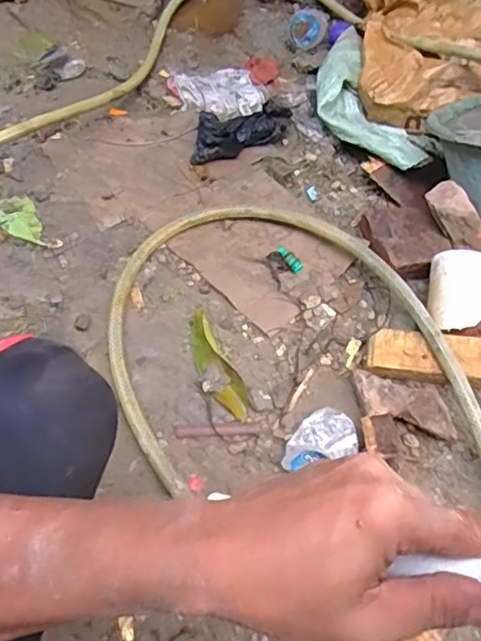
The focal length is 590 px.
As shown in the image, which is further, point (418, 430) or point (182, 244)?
point (182, 244)

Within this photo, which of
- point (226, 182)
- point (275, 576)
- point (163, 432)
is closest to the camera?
point (275, 576)

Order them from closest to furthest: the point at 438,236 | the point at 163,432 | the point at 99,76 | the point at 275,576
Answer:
the point at 275,576 → the point at 163,432 → the point at 438,236 → the point at 99,76

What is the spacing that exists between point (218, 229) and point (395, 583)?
67.9 centimetres

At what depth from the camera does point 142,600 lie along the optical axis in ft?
0.929

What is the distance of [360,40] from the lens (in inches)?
42.75

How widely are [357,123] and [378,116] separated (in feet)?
0.182

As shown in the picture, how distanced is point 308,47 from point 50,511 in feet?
3.592

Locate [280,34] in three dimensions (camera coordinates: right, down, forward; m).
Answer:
(0.085, -0.597, 1.166)

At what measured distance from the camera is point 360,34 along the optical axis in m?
1.098

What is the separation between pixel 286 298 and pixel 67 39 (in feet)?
2.407

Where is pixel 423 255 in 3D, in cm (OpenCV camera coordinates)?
(26.5, -9.6, 84.5)

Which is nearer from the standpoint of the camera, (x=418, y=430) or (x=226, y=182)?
(x=418, y=430)

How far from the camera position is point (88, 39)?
1134 millimetres

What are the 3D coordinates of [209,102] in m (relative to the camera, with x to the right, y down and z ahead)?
(-0.058, -0.412, 1.067)

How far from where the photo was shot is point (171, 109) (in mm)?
1041

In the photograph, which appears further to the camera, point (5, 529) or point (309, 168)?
point (309, 168)

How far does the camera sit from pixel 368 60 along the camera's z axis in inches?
40.16

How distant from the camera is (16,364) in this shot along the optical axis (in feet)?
1.299

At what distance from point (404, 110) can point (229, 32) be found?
450mm

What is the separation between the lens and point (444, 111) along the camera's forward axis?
92.6cm

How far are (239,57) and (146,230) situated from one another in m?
0.498

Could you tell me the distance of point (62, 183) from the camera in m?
0.929
